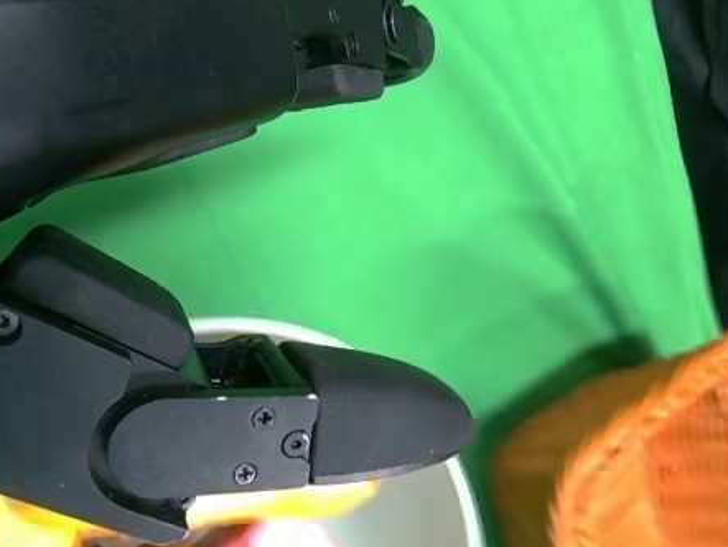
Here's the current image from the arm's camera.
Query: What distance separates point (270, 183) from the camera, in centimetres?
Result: It's about 27.9cm away.
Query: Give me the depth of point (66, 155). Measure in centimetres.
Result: The camera is 7.1cm from point (66, 155).
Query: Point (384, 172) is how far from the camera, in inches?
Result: I'd say 12.2in.
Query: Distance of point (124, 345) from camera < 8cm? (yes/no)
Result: no
